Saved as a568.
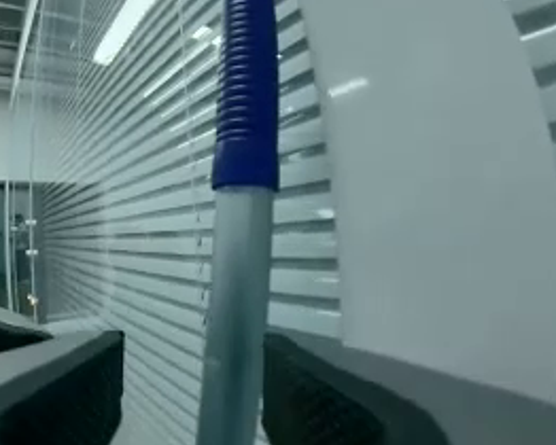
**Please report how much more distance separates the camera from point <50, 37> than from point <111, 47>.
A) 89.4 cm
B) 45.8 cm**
B

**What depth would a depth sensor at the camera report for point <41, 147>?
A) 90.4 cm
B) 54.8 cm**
A

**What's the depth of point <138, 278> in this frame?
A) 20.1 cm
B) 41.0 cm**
B

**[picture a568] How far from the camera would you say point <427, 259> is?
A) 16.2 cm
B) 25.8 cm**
A

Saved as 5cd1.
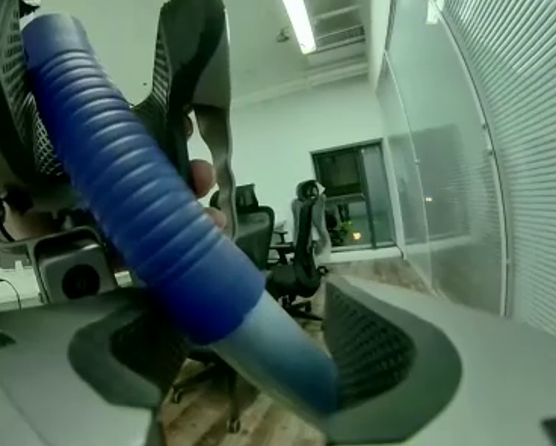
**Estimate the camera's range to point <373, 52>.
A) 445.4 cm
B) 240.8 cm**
B

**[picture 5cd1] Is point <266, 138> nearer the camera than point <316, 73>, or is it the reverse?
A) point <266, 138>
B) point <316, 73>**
B

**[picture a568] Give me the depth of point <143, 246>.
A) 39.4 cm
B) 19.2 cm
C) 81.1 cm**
A

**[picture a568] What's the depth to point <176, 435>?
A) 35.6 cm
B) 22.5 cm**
A

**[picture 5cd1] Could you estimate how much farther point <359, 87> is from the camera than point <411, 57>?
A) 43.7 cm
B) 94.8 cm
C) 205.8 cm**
C

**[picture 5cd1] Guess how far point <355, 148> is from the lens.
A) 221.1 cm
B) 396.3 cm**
B

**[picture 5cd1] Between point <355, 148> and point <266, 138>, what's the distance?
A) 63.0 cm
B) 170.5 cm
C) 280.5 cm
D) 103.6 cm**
B

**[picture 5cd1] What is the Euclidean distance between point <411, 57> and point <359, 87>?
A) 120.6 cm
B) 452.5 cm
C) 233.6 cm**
C

